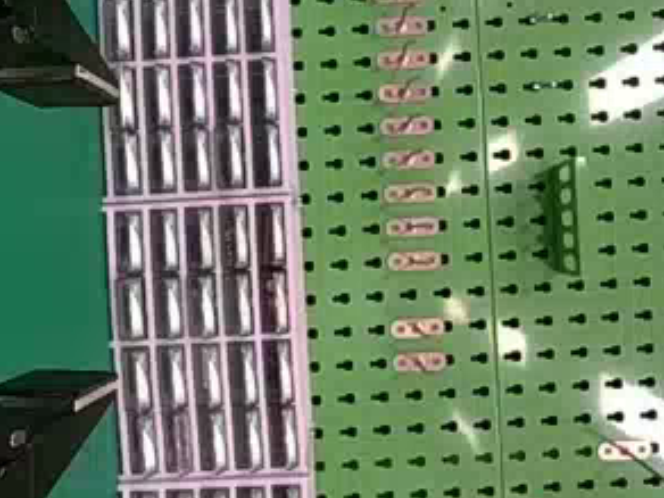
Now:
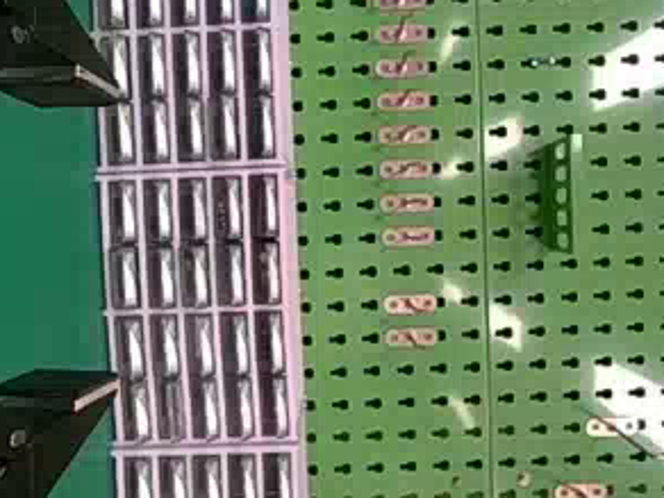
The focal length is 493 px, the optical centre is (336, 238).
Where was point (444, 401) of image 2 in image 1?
[454, 426]
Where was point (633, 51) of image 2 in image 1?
[633, 73]
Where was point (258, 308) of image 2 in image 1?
[265, 337]
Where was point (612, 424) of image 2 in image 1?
[625, 447]
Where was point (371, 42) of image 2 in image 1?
[374, 68]
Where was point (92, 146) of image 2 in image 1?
[98, 175]
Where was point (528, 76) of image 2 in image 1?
[530, 99]
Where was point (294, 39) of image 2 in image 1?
[297, 67]
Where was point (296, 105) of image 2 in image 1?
[301, 132]
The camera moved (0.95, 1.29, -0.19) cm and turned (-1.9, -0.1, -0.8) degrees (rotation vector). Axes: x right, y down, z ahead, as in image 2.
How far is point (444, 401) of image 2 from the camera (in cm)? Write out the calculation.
In image 1: (454, 426)
Lens distortion: small
Without the rotation = (454, 426) rotated by (1.9, 0.1, 0.8) degrees = (451, 409)
Disparity in y = 409 - 401 = 8 px, too small to triangulate
Depth by eye ≈ 74.9 cm
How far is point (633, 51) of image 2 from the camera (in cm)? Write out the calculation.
In image 1: (633, 73)
Lens distortion: small
Without the rotation = (633, 73) rotated by (1.9, 0.1, 0.8) degrees = (640, 59)
Disparity in y = 59 - 51 = 8 px, too small to triangulate
Depth by eye ≈ 71.5 cm
